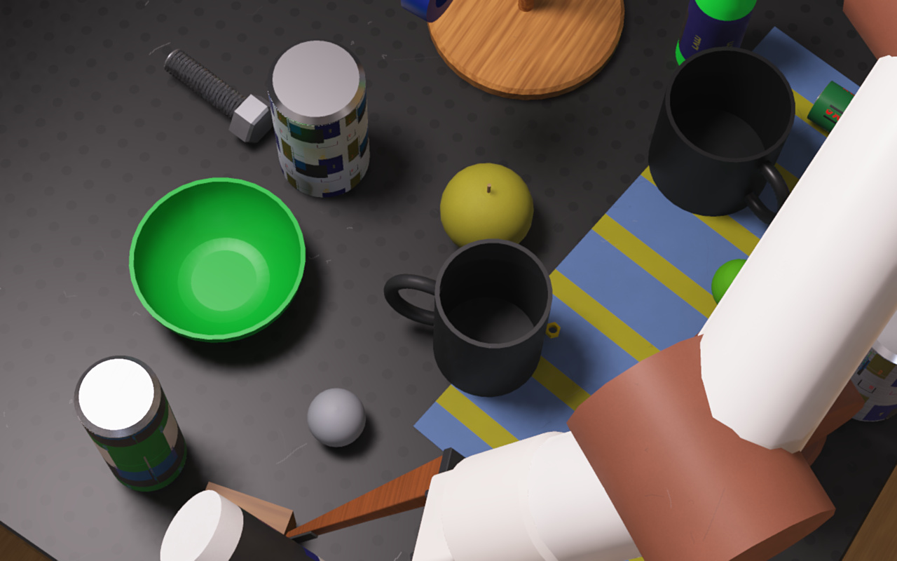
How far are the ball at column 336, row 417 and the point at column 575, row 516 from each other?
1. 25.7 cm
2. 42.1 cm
2
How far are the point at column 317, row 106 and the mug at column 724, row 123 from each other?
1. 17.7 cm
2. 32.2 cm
2
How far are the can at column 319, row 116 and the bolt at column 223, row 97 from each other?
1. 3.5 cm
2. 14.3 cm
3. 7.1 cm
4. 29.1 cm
2
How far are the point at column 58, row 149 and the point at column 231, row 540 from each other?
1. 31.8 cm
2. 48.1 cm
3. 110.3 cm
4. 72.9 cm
2
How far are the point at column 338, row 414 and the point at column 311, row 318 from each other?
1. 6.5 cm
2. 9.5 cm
2
